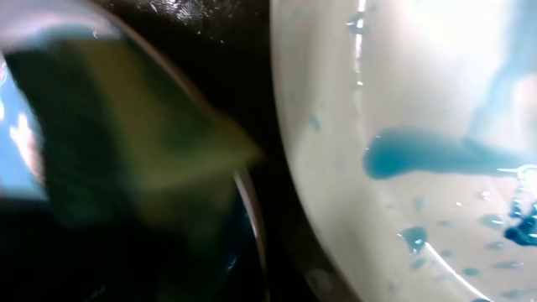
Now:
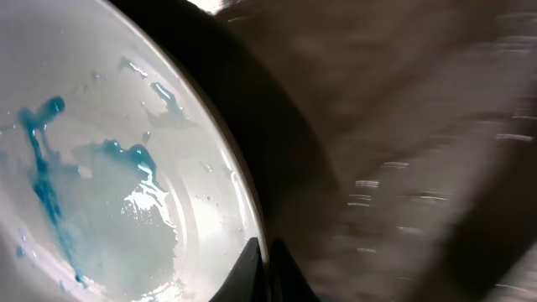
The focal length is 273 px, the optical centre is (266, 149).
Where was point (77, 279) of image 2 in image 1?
out of view
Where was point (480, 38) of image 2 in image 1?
out of view
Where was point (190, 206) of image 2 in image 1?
out of view
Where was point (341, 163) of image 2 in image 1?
out of view
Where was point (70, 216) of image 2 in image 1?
out of view
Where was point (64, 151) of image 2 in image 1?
out of view
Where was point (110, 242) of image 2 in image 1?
out of view
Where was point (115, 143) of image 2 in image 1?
out of view
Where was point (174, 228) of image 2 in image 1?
out of view
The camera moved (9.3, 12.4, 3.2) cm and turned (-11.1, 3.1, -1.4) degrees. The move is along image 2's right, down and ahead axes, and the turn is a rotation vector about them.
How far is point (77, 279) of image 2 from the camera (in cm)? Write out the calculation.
In image 1: out of view, so can't triangulate
Depth by eye ≈ 14.3 cm
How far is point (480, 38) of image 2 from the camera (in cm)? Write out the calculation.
In image 1: out of view, so can't triangulate
Depth by eye ≈ 6.0 cm
